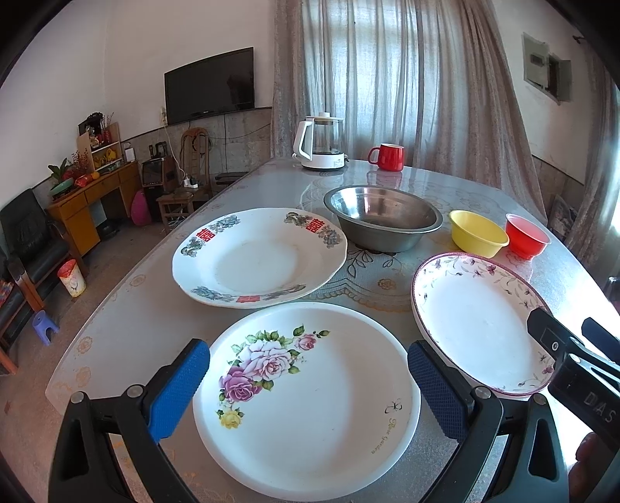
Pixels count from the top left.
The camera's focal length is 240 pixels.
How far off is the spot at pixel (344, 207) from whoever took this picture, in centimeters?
The distance between the lens and the spot at pixel (344, 207) is 35.3 cm.
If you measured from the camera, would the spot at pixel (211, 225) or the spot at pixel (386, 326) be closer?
Between the spot at pixel (211, 225) and the spot at pixel (386, 326), the one that comes first in depth is the spot at pixel (386, 326).
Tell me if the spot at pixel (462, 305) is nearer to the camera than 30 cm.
Yes
